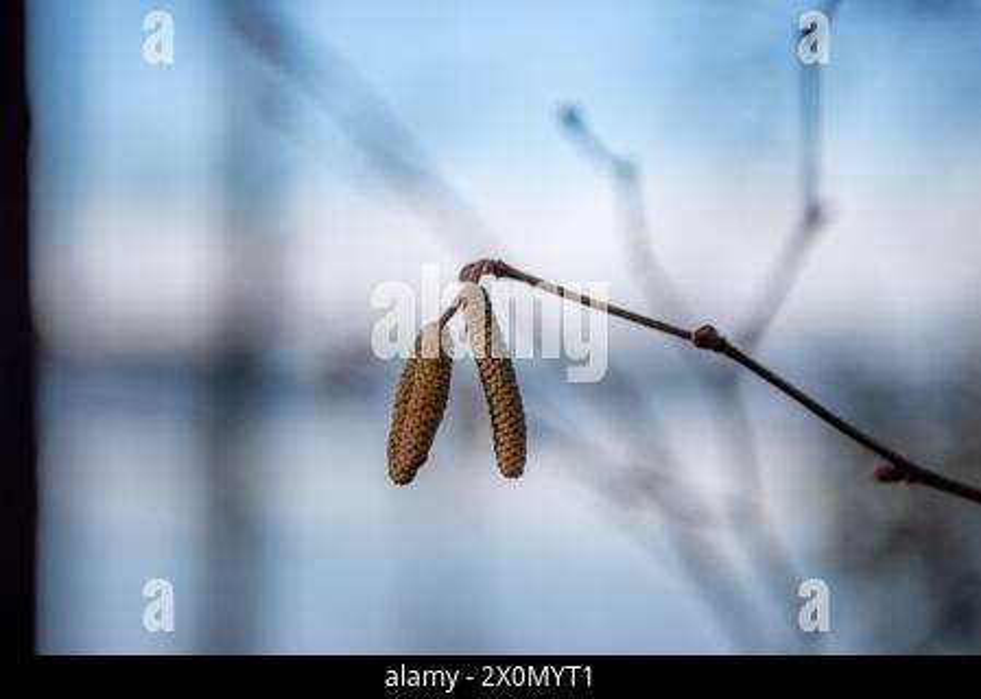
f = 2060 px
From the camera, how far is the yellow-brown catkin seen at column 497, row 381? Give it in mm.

317mm

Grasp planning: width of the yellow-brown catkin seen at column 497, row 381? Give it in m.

0.005m

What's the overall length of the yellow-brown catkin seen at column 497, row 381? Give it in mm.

30mm

